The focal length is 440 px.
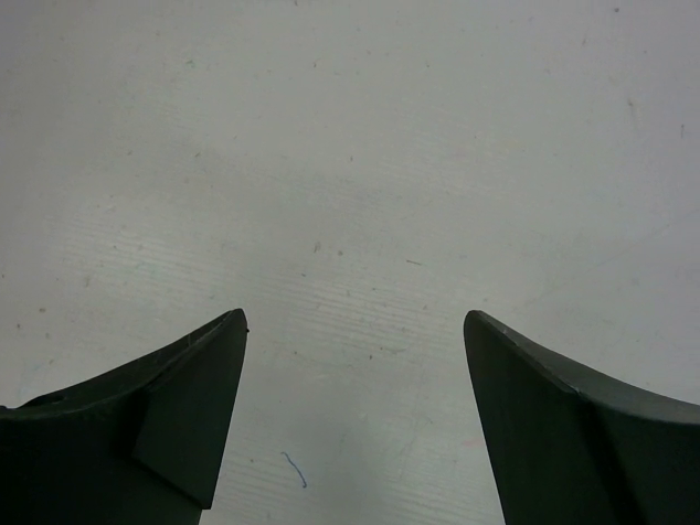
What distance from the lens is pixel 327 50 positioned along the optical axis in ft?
1.021

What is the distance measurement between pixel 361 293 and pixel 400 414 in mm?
77

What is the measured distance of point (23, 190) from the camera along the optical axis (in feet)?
0.914

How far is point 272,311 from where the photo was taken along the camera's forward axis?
0.884 ft

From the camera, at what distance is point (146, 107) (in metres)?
0.295

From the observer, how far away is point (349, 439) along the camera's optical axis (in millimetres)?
255

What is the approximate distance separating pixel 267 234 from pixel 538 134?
0.202 m

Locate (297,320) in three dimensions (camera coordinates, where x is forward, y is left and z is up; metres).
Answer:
(0.269, 0.032, -0.036)

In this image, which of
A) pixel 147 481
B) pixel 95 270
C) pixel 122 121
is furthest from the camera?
pixel 122 121

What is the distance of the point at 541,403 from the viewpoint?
0.284 feet

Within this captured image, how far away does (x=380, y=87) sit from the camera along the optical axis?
0.307 meters

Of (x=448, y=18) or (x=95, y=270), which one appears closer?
(x=95, y=270)

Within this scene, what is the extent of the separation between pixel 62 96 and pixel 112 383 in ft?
0.947

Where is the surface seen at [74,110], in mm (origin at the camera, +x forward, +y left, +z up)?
(292, 184, 101)

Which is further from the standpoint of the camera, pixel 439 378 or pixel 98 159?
pixel 98 159

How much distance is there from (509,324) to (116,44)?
0.328m

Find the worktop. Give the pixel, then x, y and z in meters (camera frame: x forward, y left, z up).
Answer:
(350, 130), at (0.299, 0.000, 0.090)

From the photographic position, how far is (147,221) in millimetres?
278
